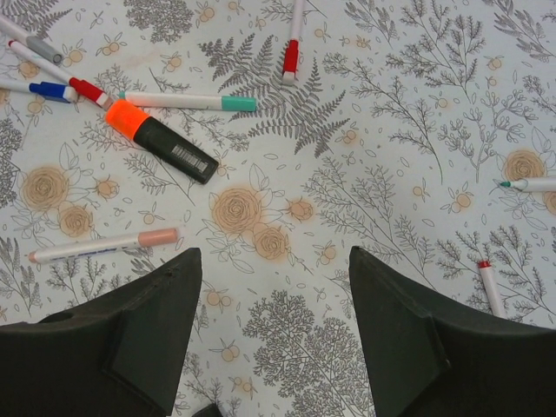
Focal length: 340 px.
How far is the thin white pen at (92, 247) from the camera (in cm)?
27.3
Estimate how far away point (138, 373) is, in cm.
8.4
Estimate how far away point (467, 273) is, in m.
0.295
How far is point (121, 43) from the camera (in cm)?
32.1
